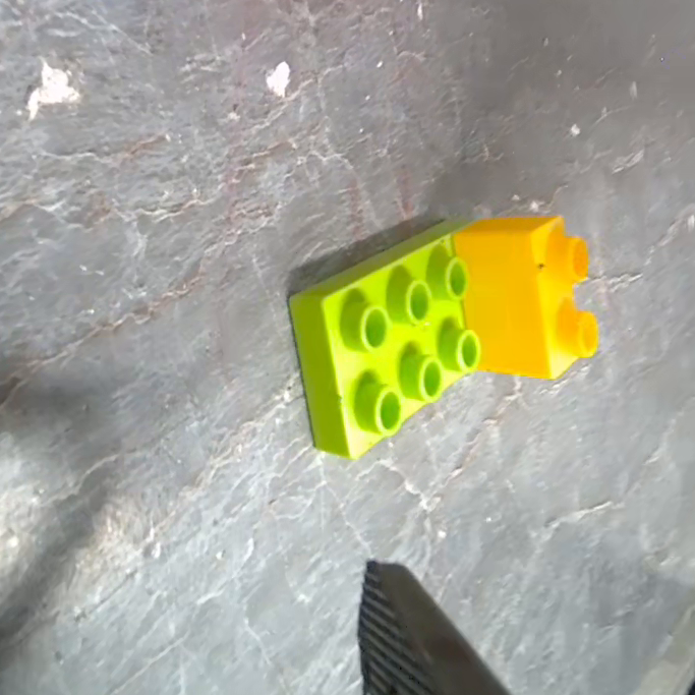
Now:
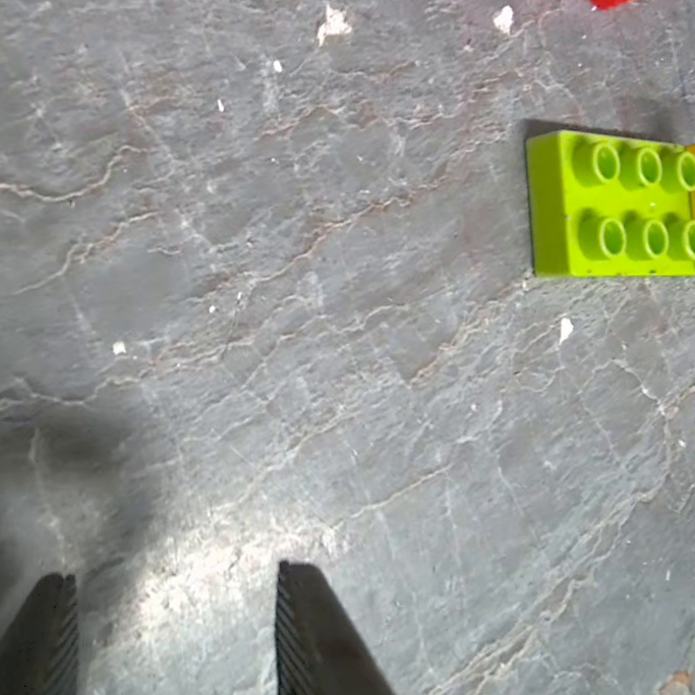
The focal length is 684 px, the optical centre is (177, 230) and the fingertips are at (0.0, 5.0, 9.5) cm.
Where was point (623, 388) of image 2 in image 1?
[387, 490]
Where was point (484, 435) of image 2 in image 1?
[230, 585]
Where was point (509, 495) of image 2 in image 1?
[256, 647]
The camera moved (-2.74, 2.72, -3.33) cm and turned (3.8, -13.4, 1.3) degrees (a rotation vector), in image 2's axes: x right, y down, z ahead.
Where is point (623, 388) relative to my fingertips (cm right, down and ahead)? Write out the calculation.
In image 1: (387, 490)
Lens distortion: small
Without the rotation = (387, 490) rotated by (-3.8, 13.4, -1.3) degrees = (597, 569)
Parallax in y = 569 - 388 = 181 px
Pixels from centre = 569 - 230 = 339 px
Depth = (focal length · move down - pixels from centre · move ahead) / parallax = (684 · 2.72 - 339 · (-3.33)) / 181 = (1860.48 - (-1128.87)) / 181 = 2989.35 / 181 = 16.5 cm
Right of the camera ≈ 10.8 cm
Down from the camera ≈ 3.6 cm
Offset = (right, down, depth) - fingertips = (10.8, 3.6, 16.5) - (0.0, 5.0, 9.5) = (10.8, -1.4, 7.0) cm
If I closed now, would that point be between the fingertips? no
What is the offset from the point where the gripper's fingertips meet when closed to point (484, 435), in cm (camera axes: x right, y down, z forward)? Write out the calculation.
In image 1: (230, 585)
Lens distortion: small
Without the rotation = (230, 585) rotated by (-3.8, 13.4, -1.3) degrees = (412, 661)
Parallax in y = 661 - 435 = 226 px
Pixels from centre = 661 - 230 = 431 px
Depth = (focal length · move down - pixels from centre · move ahead) / parallax = (684 · 2.72 - 431 · (-3.33)) / 226 = (1860.48 - (-1435.23)) / 226 = 3295.71 / 226 = 14.6 cm
Right of the camera ≈ 6.6 cm
Down from the camera ≈ 4.1 cm
Offset = (right, down, depth) - fingertips = (6.6, 4.1, 14.6) - (0.0, 5.0, 9.5) = (6.6, -0.9, 5.1) cm
If I closed now, would that point be between the fingertips? no
